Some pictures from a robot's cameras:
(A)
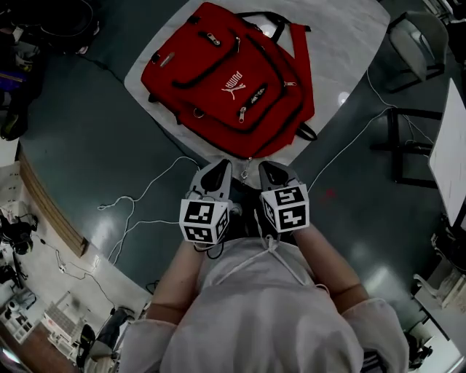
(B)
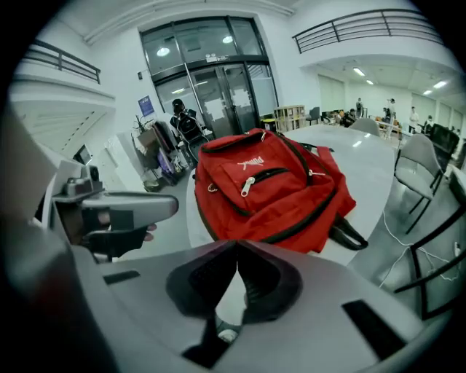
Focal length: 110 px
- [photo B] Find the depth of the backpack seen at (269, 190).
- 0.21 m.
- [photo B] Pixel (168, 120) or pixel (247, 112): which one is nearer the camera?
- Pixel (168, 120).
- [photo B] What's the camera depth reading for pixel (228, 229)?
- 0.20 m.
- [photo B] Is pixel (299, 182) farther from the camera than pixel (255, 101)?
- No.
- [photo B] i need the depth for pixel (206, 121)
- 2.66 m.
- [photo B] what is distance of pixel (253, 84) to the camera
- 2.55 m.
